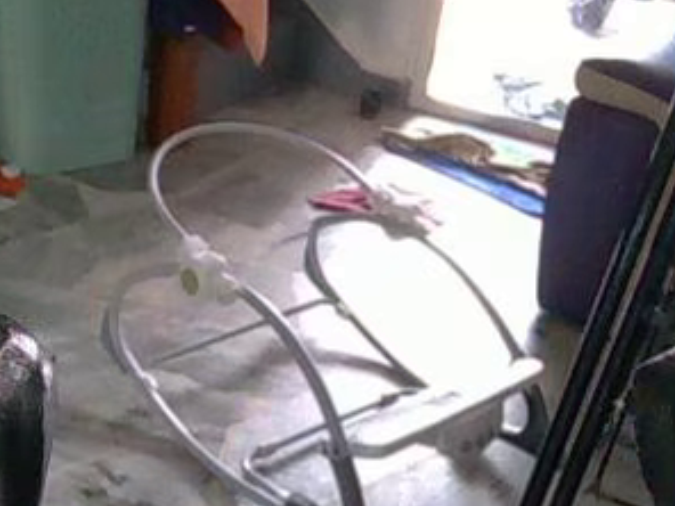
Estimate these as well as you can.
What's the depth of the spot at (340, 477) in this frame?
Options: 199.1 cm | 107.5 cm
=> 107.5 cm
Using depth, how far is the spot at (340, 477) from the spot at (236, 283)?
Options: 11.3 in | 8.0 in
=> 11.3 in
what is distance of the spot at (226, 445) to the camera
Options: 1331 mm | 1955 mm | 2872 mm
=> 1331 mm
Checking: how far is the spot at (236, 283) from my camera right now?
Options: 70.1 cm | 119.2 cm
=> 119.2 cm
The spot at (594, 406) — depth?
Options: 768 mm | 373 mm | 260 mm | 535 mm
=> 768 mm
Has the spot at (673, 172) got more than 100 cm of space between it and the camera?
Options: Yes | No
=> No
